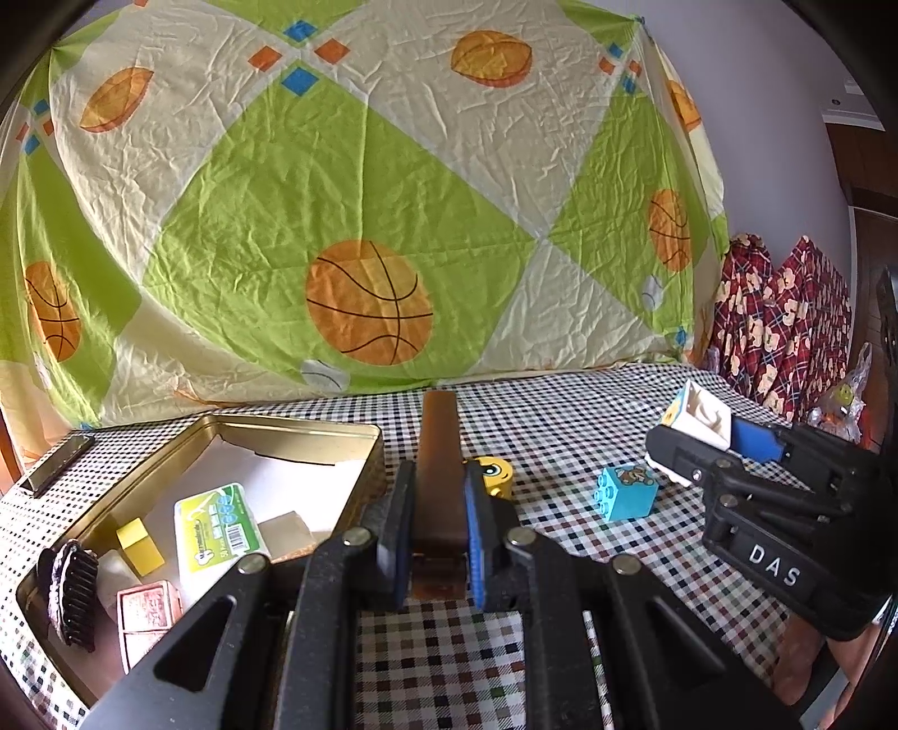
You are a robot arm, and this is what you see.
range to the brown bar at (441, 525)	0.091 metres
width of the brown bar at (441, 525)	0.015 metres
